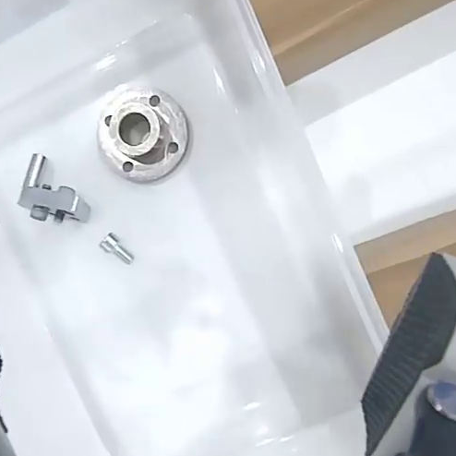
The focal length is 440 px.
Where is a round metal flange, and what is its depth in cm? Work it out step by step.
Location: (140, 124)
Edges: (144, 88), (144, 181)
Apparent size = 181 − 88 = 93 px
True size ≈ 5.8 cm
Distance = focal length × true size ÷ apparent size = 440 × 5.8 ÷ 93 = 27.4 cm
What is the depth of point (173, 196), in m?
0.280
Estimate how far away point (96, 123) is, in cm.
28.1
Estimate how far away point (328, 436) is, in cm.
28.5
